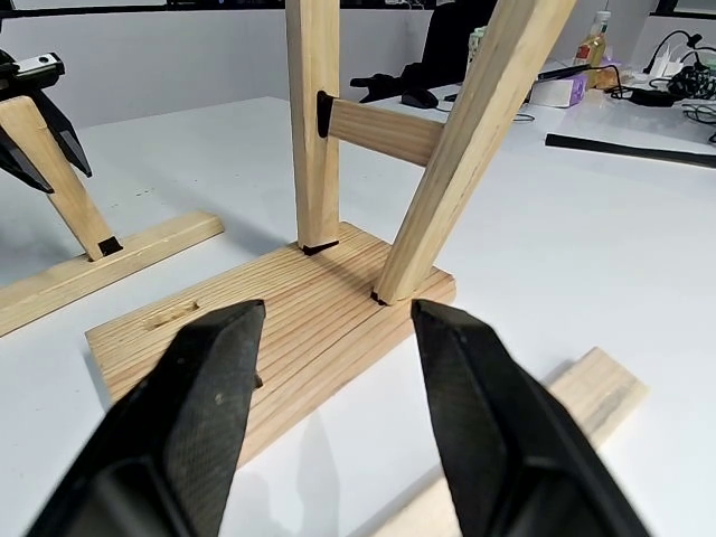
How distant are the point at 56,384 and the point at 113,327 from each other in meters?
0.047

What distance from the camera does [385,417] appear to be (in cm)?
18.7

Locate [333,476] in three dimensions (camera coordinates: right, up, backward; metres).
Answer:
(-0.008, -0.092, -0.166)

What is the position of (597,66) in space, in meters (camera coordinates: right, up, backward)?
(0.633, 0.566, -0.864)

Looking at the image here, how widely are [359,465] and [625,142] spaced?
579 mm

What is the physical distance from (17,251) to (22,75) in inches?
6.61

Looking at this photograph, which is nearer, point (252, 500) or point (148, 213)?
point (252, 500)

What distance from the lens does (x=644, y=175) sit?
40.2 cm

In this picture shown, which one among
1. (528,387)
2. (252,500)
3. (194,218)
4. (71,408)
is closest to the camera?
(528,387)

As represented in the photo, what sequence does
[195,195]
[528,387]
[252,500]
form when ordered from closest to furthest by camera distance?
[528,387] < [252,500] < [195,195]

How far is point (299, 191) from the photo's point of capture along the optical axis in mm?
259

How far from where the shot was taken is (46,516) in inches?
1.75

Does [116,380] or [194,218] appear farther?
[194,218]

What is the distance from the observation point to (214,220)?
1.102 ft

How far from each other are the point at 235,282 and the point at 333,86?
0.147 metres

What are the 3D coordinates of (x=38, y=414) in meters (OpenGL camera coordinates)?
(-0.178, -0.073, -0.192)

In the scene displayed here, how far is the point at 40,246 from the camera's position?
32.6 centimetres

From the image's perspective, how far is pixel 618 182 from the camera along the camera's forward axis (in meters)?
0.391

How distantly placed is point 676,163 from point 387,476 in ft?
1.735

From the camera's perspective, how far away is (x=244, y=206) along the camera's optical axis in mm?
382

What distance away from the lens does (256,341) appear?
0.095m

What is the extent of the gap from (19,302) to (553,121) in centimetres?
72.7

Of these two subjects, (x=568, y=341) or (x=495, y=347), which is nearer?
(x=495, y=347)
